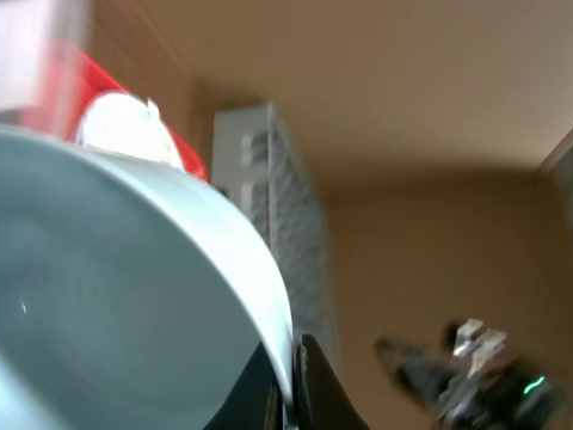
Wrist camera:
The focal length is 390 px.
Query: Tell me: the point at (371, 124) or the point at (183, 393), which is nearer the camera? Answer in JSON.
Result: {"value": "point at (183, 393)"}
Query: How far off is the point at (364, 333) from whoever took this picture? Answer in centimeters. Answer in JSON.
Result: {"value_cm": 97.4}
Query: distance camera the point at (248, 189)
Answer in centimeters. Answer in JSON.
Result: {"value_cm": 59.9}
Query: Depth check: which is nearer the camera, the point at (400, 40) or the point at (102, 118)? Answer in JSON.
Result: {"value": "point at (102, 118)"}
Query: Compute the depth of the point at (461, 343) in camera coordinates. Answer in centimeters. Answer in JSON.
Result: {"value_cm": 53.0}
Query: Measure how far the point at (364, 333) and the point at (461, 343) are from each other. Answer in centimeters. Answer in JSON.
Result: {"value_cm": 46.3}
